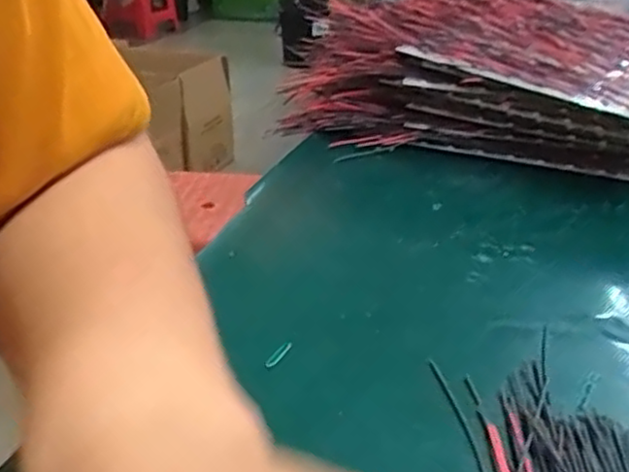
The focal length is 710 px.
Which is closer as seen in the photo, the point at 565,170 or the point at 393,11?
the point at 565,170

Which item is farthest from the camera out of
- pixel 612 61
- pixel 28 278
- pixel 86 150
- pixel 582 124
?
pixel 612 61

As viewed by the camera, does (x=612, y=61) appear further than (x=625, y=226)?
Yes

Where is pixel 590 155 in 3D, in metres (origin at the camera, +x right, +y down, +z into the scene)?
(0.219, -0.064, 0.555)

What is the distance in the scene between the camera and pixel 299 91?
63.6cm

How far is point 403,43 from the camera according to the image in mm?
579

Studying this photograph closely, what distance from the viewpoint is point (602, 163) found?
557 mm

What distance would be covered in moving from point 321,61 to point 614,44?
25.4cm

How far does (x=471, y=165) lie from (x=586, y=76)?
115 mm

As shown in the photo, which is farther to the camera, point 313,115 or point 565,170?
point 313,115

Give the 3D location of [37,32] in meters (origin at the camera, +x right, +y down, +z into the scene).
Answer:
(-0.086, -0.063, 0.224)

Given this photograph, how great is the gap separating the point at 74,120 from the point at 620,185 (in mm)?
433

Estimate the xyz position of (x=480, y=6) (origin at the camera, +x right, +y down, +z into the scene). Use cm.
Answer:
(15.7, -21.6, 66.4)

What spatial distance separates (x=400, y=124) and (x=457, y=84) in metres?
0.065

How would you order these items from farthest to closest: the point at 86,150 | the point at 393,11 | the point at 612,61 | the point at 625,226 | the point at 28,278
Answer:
the point at 393,11
the point at 612,61
the point at 625,226
the point at 86,150
the point at 28,278

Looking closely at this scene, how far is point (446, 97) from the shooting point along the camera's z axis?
1.896ft

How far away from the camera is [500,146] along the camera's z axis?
1.895ft

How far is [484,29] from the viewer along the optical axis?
0.631 meters

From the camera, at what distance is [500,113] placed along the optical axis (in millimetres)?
563

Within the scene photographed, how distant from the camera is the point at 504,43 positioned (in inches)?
23.73

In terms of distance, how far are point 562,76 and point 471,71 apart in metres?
0.079

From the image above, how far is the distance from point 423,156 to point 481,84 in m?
0.078

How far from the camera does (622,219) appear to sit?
18.96 inches
